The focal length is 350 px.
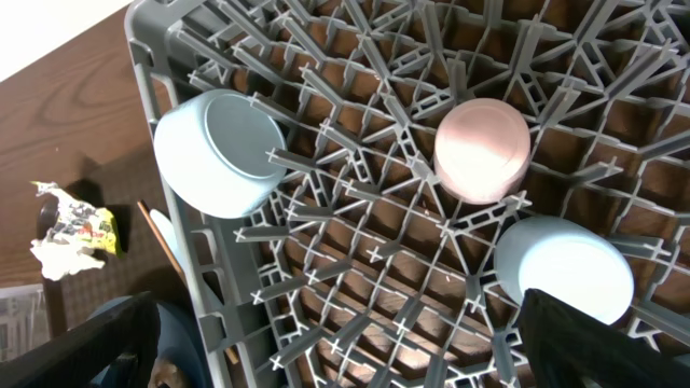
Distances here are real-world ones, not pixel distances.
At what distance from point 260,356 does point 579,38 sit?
0.399 m

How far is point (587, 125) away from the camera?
0.946 feet

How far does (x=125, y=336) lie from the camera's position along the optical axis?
2.96 inches

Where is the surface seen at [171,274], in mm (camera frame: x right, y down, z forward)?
(-208, 101, 427)

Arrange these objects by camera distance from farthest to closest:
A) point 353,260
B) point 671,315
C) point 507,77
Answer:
1. point 353,260
2. point 507,77
3. point 671,315

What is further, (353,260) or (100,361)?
(353,260)

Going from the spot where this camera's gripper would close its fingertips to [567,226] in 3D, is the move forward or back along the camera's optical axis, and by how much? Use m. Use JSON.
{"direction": "forward", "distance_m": 0.122}

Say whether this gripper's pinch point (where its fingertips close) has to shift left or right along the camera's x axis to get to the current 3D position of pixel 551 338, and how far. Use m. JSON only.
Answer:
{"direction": "right", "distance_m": 0.046}

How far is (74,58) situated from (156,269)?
1.188ft

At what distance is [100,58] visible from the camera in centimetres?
50.9

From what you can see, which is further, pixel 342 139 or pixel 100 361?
pixel 342 139

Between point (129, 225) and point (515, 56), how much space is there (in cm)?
48.0

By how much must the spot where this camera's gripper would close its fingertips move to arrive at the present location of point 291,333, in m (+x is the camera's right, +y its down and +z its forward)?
(-0.051, 0.110, 0.263)

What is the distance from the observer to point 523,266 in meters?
0.207

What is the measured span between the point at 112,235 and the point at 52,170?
18.4cm

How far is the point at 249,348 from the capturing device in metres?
0.327

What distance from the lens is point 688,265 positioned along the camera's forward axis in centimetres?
26.3

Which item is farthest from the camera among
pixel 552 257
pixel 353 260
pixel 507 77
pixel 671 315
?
pixel 353 260

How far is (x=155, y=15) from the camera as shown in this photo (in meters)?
0.366

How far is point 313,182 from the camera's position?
35.9 centimetres

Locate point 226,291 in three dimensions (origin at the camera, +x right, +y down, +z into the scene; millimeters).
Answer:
(-108, 94, 329)

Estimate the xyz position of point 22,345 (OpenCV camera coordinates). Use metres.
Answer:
(-0.418, 0.201, 0.454)

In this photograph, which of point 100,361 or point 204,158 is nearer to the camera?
point 100,361

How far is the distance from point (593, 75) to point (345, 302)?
0.963 ft

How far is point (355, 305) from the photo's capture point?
13.63 inches

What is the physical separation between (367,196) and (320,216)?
5.0 cm

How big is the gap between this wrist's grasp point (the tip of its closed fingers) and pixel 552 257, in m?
0.161
